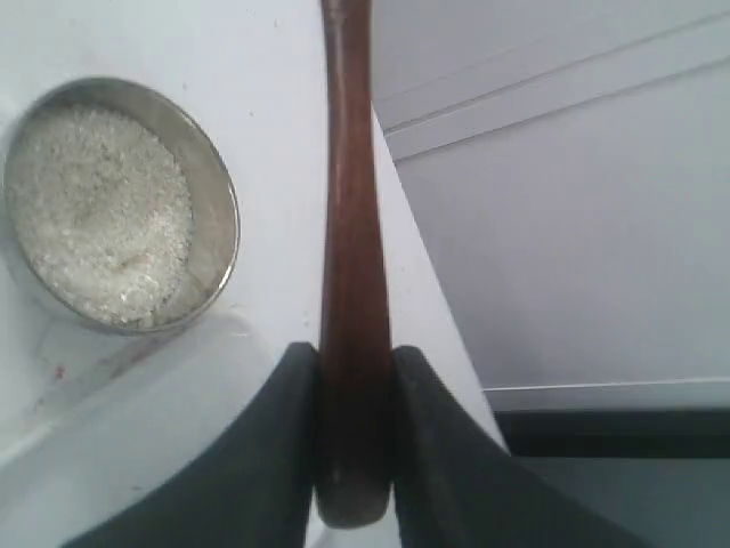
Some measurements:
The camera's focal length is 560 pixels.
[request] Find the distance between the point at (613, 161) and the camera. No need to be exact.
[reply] About 97 cm.
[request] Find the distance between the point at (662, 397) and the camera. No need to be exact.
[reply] About 109 cm.
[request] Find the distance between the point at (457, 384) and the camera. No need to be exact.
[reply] About 68 cm.
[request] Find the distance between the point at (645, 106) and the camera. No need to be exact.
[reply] About 92 cm.
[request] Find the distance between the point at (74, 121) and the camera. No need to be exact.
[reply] About 32 cm.
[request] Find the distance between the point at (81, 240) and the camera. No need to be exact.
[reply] About 32 cm.
